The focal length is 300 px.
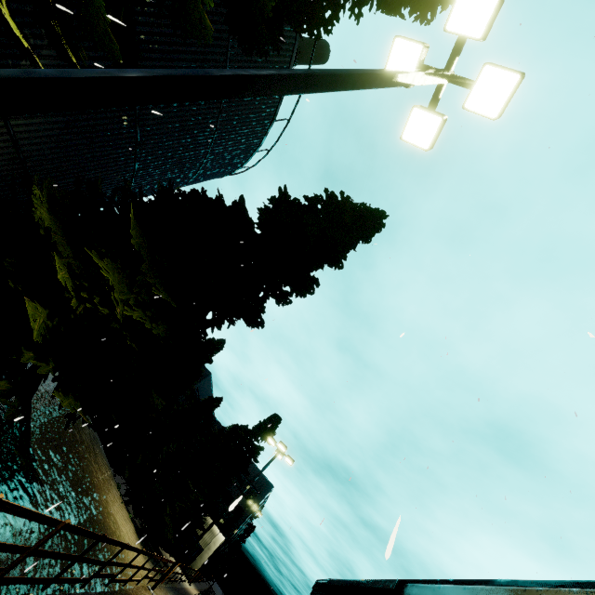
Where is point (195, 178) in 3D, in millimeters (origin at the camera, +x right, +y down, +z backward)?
(-5037, -5865, -14719)

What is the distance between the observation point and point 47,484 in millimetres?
8961

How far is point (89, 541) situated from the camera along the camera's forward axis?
10273 mm

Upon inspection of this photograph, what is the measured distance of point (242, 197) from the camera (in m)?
11.7

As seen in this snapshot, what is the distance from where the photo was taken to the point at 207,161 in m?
13.2

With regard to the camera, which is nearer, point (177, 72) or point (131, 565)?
point (177, 72)

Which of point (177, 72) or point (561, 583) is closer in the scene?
point (177, 72)

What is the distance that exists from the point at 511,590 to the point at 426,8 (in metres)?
12.1

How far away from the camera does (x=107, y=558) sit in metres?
11.6

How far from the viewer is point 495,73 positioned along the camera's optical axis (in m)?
4.99

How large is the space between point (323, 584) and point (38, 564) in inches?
292

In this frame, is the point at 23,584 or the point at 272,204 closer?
the point at 23,584

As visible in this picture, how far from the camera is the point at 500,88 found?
503cm

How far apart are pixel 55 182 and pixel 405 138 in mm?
10023

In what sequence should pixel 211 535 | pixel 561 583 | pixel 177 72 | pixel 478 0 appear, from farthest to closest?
pixel 211 535 > pixel 478 0 > pixel 561 583 > pixel 177 72

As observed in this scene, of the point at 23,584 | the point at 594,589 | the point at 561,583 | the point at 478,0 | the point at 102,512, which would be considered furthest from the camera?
the point at 102,512

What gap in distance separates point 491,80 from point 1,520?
12300 mm

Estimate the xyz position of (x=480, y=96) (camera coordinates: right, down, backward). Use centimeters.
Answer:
(322, -355, -525)

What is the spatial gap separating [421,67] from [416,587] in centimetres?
894

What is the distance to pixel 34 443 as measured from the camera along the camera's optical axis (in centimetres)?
955

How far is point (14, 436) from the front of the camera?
27.5 ft

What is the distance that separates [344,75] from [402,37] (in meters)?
3.51

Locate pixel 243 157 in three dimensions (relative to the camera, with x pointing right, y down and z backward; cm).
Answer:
(-272, -699, -1486)
